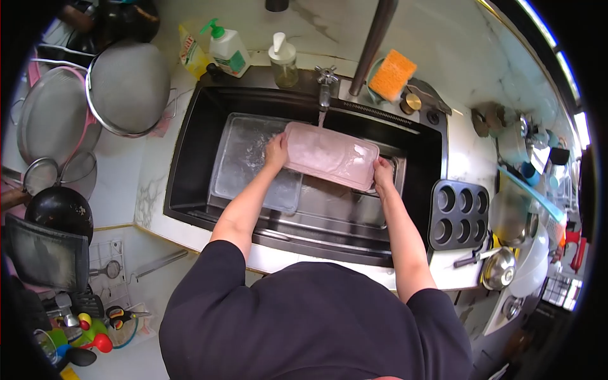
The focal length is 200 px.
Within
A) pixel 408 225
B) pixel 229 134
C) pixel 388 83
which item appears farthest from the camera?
pixel 229 134

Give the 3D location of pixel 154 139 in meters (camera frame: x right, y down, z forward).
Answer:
(-0.444, -0.167, 0.465)

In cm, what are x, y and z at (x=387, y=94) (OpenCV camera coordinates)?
(19.8, -21.9, 35.6)

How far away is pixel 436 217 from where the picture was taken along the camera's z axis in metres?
0.388

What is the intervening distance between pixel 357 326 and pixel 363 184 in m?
0.429

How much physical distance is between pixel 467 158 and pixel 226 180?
80.3 cm

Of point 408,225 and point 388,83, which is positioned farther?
point 408,225

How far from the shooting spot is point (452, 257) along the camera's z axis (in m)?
0.412

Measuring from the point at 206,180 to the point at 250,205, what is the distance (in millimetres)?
365

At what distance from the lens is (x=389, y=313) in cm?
19.4

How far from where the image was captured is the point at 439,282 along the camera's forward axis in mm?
421

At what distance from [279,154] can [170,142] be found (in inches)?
12.81

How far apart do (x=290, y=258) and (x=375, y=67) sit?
48.2 centimetres

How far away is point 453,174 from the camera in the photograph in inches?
16.52

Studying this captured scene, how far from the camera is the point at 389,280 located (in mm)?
387

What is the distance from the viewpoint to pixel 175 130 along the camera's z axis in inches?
18.15

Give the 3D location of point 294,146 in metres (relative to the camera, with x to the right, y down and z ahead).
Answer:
(-0.011, -0.140, 0.579)

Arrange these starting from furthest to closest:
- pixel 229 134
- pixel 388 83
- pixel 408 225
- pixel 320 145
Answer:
pixel 229 134
pixel 320 145
pixel 408 225
pixel 388 83

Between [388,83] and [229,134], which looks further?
[229,134]

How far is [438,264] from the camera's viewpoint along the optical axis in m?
0.416

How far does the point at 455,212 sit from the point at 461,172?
0.450ft

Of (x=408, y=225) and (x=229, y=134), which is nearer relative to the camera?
(x=408, y=225)

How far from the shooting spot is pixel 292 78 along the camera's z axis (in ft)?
1.451
